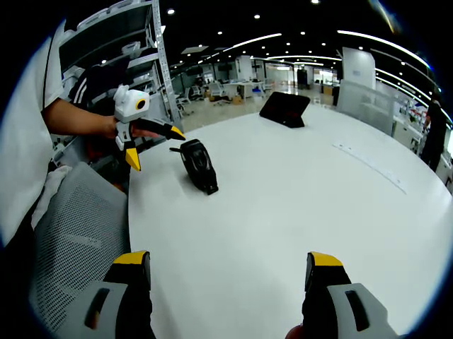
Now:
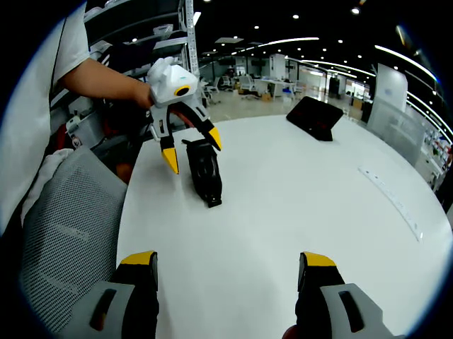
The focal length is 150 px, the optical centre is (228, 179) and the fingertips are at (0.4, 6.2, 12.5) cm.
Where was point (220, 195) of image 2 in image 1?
[216, 183]
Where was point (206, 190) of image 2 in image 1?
[203, 181]
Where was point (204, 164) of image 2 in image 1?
[199, 158]
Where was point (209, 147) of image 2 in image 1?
[199, 144]
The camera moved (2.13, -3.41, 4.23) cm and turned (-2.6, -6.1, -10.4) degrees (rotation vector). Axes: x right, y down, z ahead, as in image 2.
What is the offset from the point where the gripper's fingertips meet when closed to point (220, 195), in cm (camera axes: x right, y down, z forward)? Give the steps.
In image 1: (216, 183)
Lens distortion: small
Without the rotation = (216, 183) rotated by (2.6, 6.1, 10.4) degrees = (232, 175)
Parallax in y = 175 - 195 = -20 px
Pixels from centre = 175 - 179 = -4 px
Depth = (focal length * move down - pixels from centre * move ahead) / parallax = (150 * (-3.41) - (-4) * 4.23) / (-20) = (-511.5 - (-16.92)) / (-20) = -494.58 / (-20) = 24.7 cm
Right of the camera = (x - centre x) * depth / focal length = (220 - 228) * 24.7 / 150 = -1.3 cm
Down from the camera = (y - centre y) * depth / focal length = (195 - 179) * 24.7 / 150 = 2.6 cm
From the fingertips = (right, down, depth) - fingertips = (-1.3, 2.6, 24.7) - (0.4, 6.2, 12.5) = (-1.7, -3.6, 12.2) cm
Between the fingers? no
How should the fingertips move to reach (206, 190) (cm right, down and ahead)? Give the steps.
In image 1: (203, 181)
Lens distortion: small
Without the rotation = (203, 181) rotated by (2.6, 6.1, 10.4) degrees = (220, 171)
Parallax in y = 171 - 190 = -19 px
Pixels from centre = 171 - 179 = -8 px
Depth = (focal length * move down - pixels from centre * move ahead) / parallax = (150 * (-3.41) - (-8) * 4.23) / (-19) = (-511.5 - (-33.84)) / (-19) = -477.66 / (-19) = 25.1 cm
Right of the camera = (x - centre x) * depth / focal length = (206 - 228) * 25.1 / 150 = -3.7 cm
Down from the camera = (y - centre y) * depth / focal length = (190 - 179) * 25.1 / 150 = 1.8 cm
From the fingertips = (right, down, depth) - fingertips = (-3.7, 1.8, 25.1) - (0.4, 6.2, 12.5) = (-4.1, -4.4, 12.6) cm
Between the fingers? no
